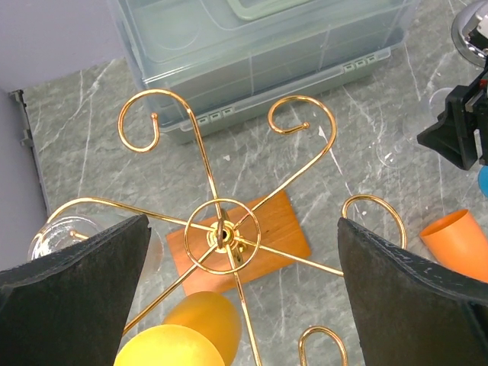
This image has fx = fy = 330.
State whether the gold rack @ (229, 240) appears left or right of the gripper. left
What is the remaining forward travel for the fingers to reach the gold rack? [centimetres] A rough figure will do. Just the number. 4
